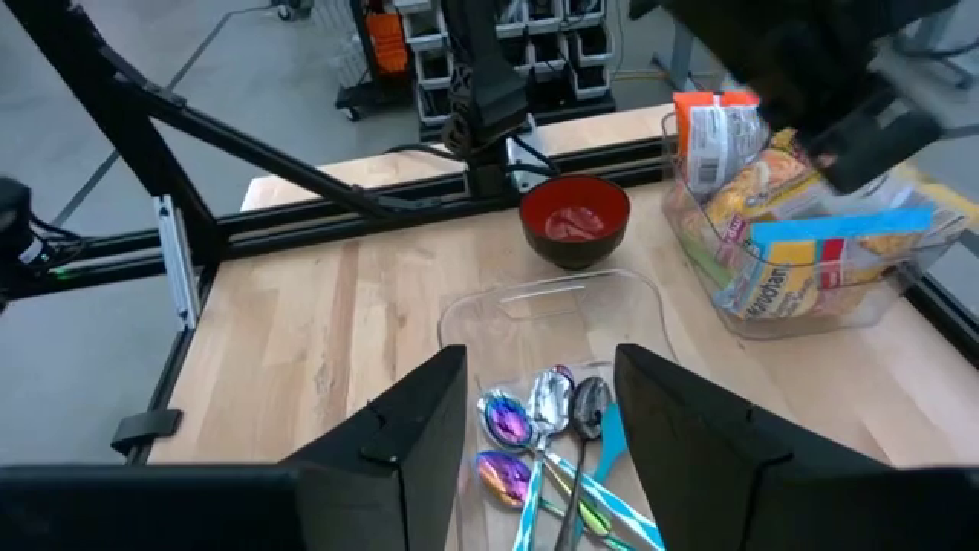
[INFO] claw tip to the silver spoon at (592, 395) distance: 12.6 inches
